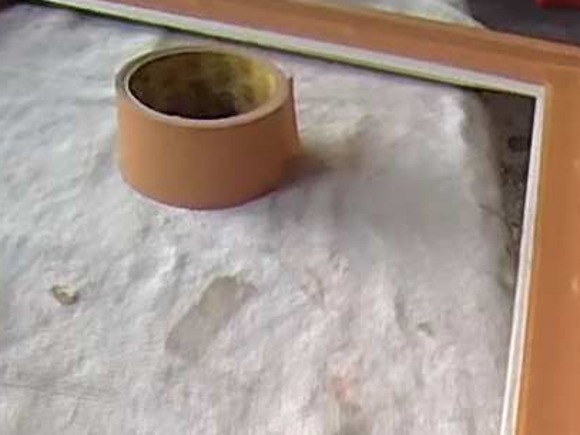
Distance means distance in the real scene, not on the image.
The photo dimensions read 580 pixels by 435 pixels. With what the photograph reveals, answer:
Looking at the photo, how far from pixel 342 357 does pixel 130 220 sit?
133 mm

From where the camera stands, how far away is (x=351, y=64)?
0.548m

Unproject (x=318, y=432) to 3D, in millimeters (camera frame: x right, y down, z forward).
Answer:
(11, 81, 311)

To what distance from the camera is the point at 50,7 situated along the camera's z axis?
596 millimetres

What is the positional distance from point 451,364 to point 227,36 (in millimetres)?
313

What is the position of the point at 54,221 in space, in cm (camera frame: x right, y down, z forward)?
(-11.6, 0.2, 40.8)

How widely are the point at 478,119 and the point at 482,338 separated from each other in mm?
190

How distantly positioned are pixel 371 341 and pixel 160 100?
0.677 ft

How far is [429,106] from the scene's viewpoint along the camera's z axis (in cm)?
52.2

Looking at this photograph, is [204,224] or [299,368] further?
[204,224]

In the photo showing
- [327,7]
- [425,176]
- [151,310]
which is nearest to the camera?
[151,310]

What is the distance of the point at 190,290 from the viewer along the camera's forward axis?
0.371 metres

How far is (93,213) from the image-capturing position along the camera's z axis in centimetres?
41.4

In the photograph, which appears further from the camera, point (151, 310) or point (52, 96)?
point (52, 96)

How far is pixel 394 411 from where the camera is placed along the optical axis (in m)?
0.324

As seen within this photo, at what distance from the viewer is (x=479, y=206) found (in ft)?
1.457

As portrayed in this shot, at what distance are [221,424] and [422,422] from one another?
7.8 centimetres

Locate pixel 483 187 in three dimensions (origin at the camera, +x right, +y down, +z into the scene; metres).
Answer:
(0.108, -0.017, 0.460)

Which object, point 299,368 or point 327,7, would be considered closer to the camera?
point 299,368

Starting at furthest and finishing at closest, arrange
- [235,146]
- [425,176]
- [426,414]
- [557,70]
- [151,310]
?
[557,70] > [425,176] > [235,146] > [151,310] > [426,414]

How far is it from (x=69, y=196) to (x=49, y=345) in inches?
4.34

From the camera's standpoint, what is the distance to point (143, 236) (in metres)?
0.404

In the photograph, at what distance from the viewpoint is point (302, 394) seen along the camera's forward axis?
0.329m
